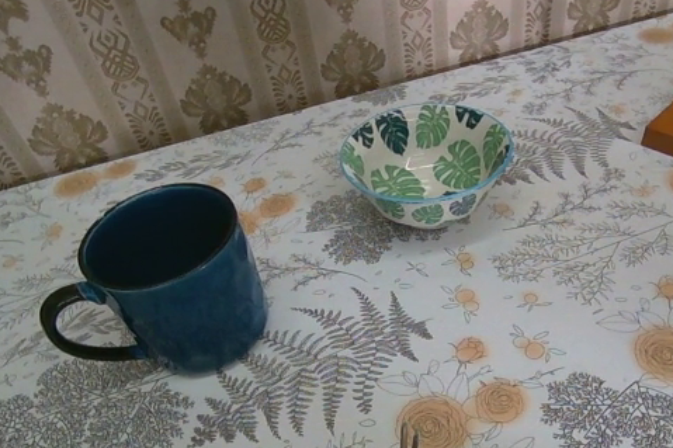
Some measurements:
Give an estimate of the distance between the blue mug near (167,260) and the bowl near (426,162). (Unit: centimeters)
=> Best guess: 21.3 cm.
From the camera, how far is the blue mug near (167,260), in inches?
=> Maybe 13.7 in.
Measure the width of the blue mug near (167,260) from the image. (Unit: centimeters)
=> Maybe 10.1 cm.
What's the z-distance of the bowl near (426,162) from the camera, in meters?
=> About 0.443 m.
